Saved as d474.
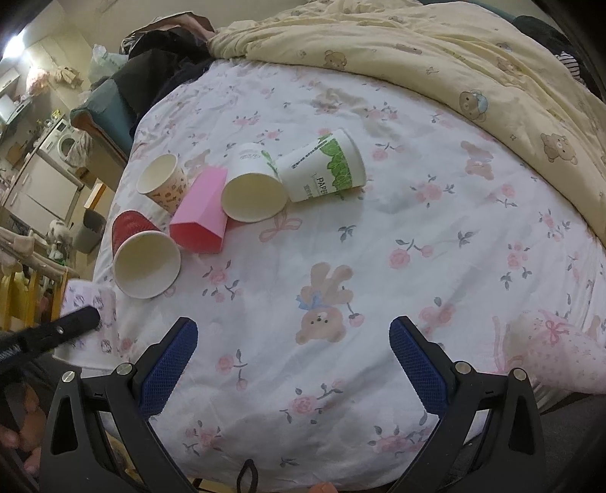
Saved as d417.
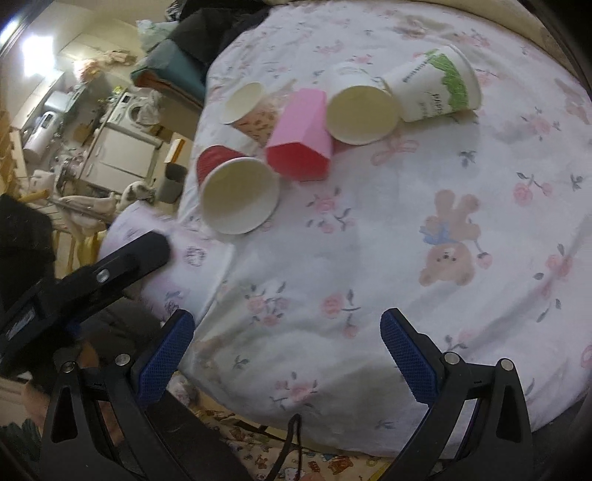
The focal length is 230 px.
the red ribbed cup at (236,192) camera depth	0.240 m.
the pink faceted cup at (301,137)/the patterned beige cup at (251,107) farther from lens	The patterned beige cup.
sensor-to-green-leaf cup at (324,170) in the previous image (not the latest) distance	0.218 m.
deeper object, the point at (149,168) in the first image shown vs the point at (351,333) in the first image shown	The point at (149,168) in the first image shown.
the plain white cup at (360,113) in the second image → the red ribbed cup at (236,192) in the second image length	0.151 m.
